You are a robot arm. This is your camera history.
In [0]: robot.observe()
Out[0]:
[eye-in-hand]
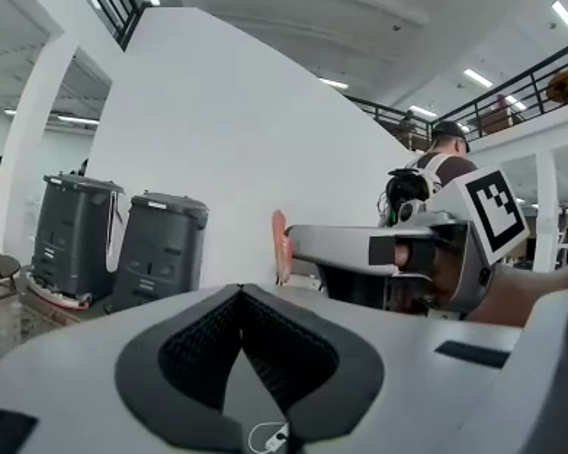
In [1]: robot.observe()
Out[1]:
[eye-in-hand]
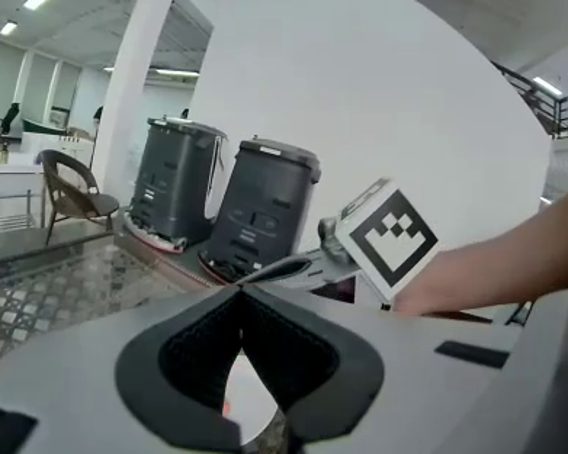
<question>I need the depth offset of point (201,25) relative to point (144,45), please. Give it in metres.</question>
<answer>0.56 metres</answer>
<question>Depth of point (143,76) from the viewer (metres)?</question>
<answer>1.31 metres</answer>
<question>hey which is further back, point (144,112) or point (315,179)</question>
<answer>Point (144,112)</answer>
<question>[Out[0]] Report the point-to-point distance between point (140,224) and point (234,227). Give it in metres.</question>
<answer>1.00 metres</answer>
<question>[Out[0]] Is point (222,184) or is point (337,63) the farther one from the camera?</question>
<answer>Point (337,63)</answer>
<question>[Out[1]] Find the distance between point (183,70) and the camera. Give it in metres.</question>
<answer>3.51 metres</answer>
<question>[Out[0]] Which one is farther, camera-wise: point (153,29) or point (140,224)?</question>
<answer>Point (153,29)</answer>
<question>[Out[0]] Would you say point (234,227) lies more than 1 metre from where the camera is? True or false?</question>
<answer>True</answer>
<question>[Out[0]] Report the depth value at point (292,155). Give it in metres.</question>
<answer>2.23 metres</answer>
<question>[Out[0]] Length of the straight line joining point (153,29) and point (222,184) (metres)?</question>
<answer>2.35 metres</answer>
